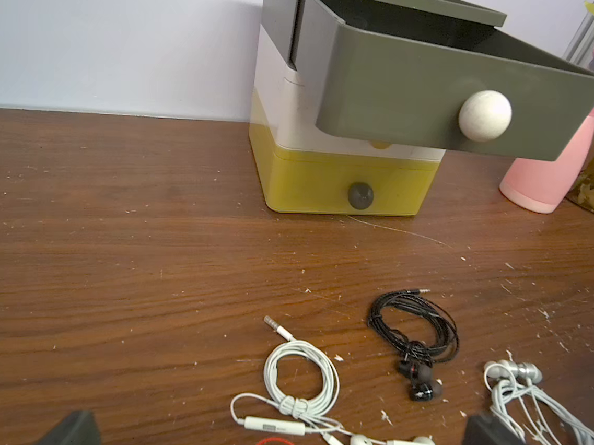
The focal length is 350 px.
Determine whether the pulled-out olive-grey plastic top drawer at (x=394, y=98) is within 4 in of the end-effector fingertips.
a) Yes b) No

b

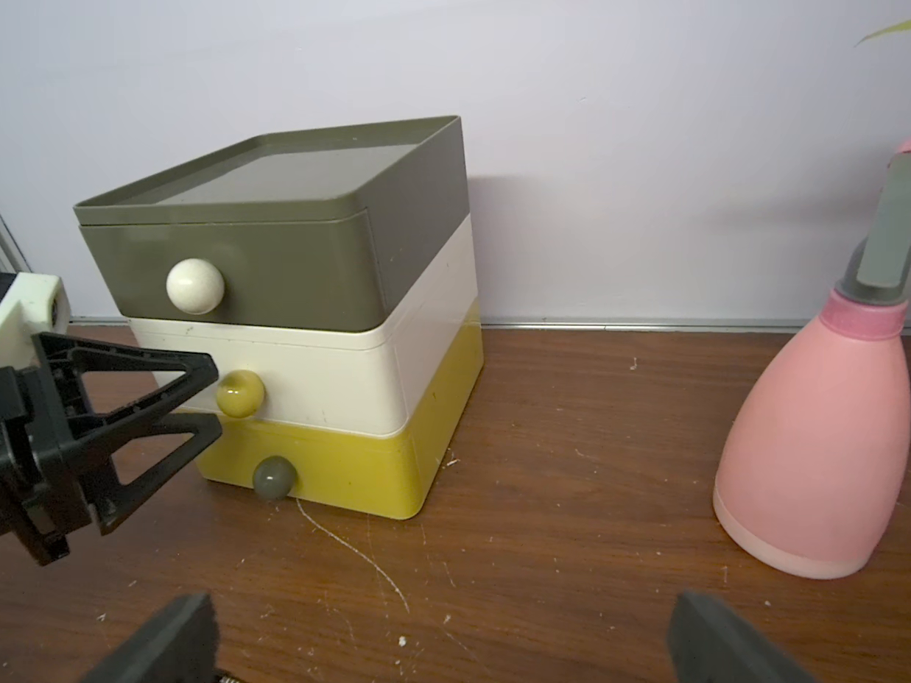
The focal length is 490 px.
Determine whether the drawer at (x=289, y=242) is within 10 in of the end-effector fingertips.
a) No b) Yes

b

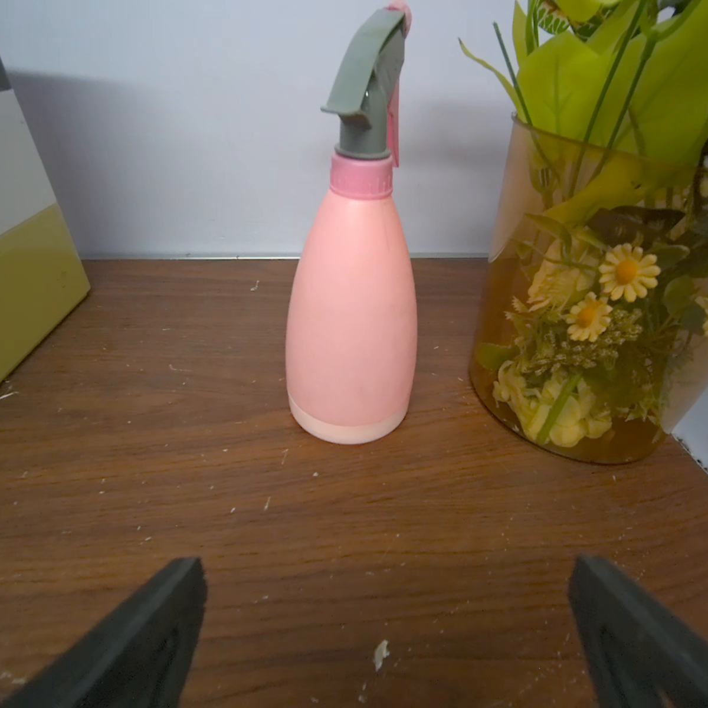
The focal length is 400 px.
Determine whether the pink spray bottle at (x=353, y=307) is within 4 in of the end-effector fingertips.
a) Yes b) No

b

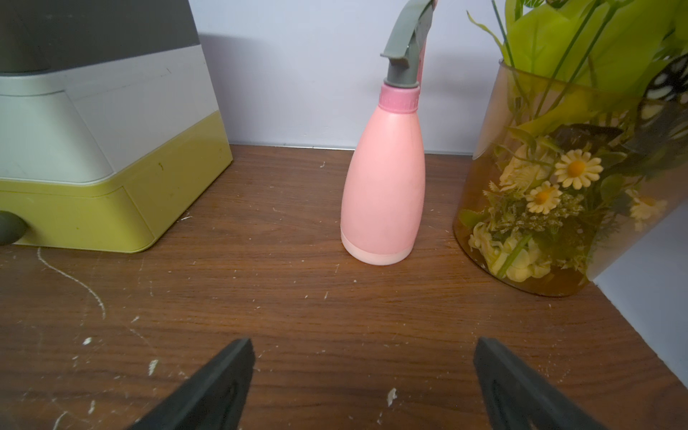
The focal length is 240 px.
Determine whether the pink spray bottle at (x=383, y=178) is within 3 in of the end-effector fingertips.
a) No b) Yes

a

